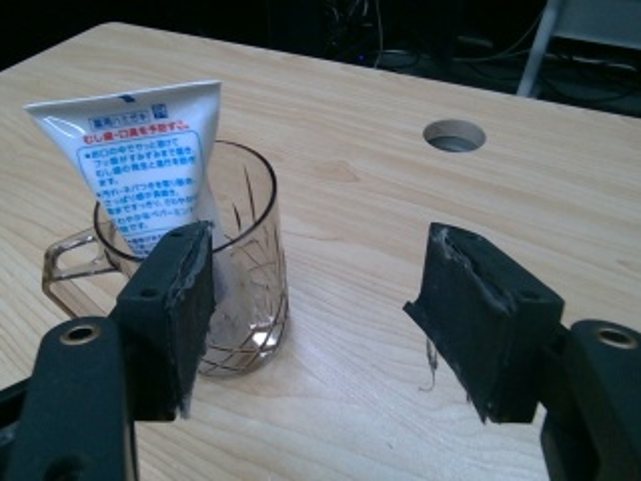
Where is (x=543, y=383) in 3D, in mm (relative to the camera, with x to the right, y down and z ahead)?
(37, 24, 75)

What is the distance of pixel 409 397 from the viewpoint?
0.720 feet

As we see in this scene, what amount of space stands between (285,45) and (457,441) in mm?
1662

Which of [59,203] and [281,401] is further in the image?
[59,203]

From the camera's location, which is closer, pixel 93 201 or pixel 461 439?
pixel 461 439

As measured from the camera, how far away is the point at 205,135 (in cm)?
13.9

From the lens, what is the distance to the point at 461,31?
1.95 metres

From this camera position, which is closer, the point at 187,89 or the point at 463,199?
the point at 187,89

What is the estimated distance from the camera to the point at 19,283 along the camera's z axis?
27.8 centimetres

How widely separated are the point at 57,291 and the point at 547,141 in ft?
1.19

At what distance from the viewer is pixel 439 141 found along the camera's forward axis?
395 mm

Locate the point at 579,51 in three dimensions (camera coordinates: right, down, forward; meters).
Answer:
(1.032, -0.758, 1.823)

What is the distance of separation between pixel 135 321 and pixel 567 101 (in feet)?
6.23

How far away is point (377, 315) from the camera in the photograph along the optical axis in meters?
0.25

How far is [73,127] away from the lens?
13.3cm

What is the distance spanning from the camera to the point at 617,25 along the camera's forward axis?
138.4 centimetres

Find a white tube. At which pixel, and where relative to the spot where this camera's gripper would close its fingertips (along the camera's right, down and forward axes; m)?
[143,167], offset (-0.059, -0.031, 0.029)

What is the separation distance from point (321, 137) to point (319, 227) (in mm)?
112
